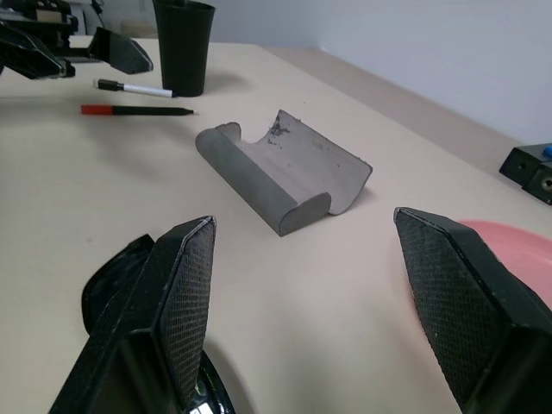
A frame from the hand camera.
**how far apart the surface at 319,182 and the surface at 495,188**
248mm.

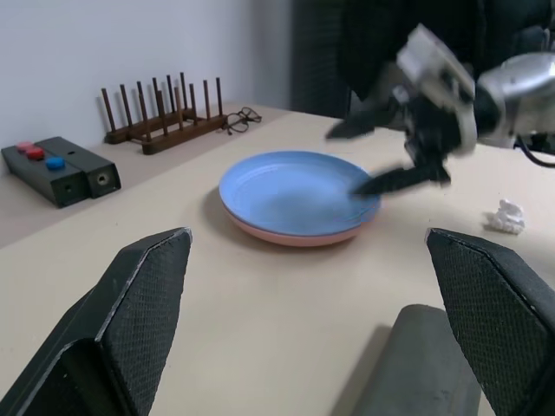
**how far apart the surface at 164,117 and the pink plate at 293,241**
478mm.

